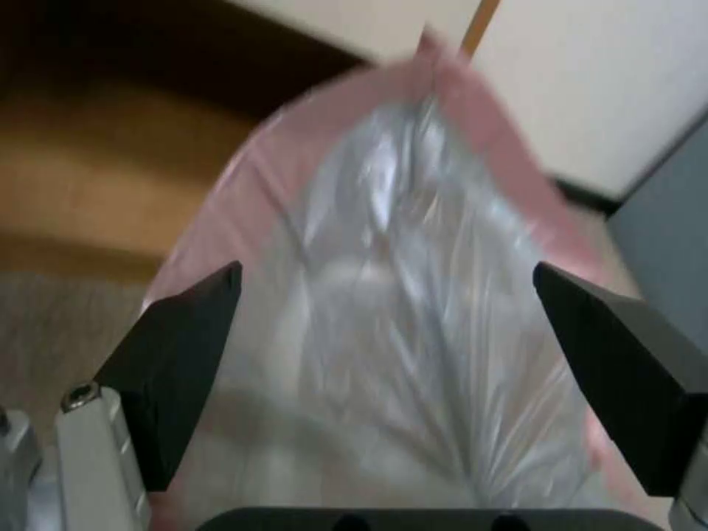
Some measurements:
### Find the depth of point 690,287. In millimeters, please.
805

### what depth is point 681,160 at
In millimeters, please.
848

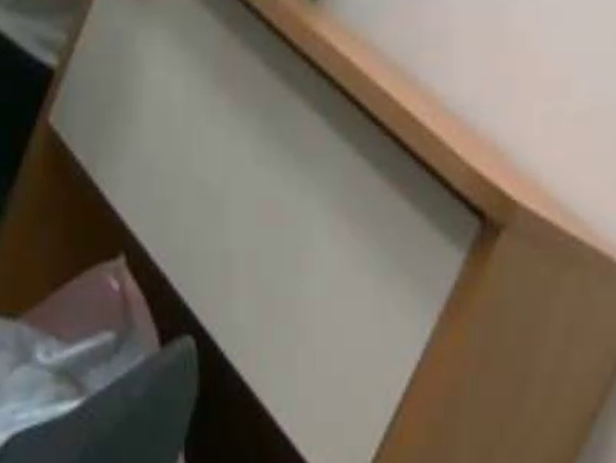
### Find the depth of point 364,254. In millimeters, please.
432

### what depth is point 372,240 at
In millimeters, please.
429

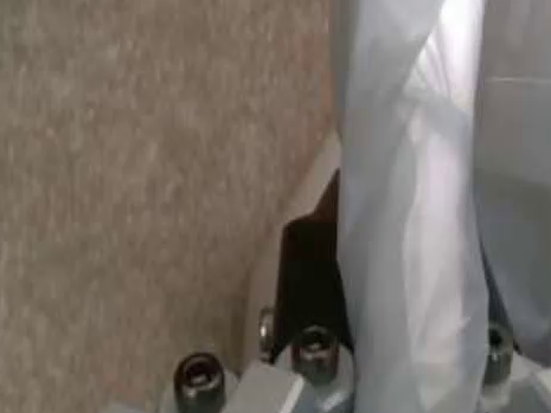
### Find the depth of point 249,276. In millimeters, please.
346

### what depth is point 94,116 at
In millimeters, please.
352

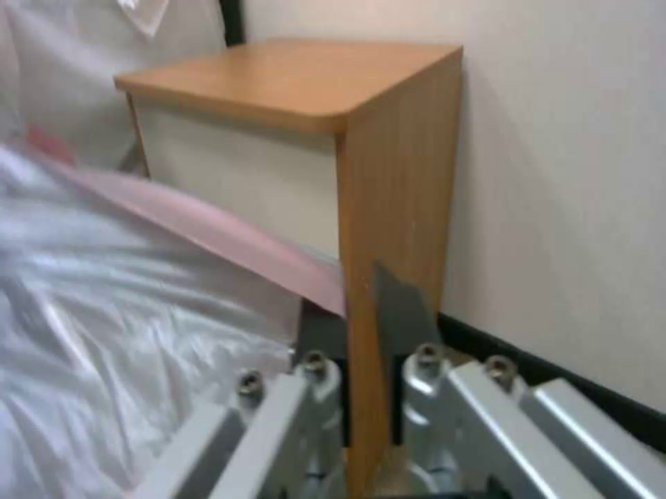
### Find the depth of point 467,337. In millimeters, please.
680

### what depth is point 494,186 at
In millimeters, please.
550

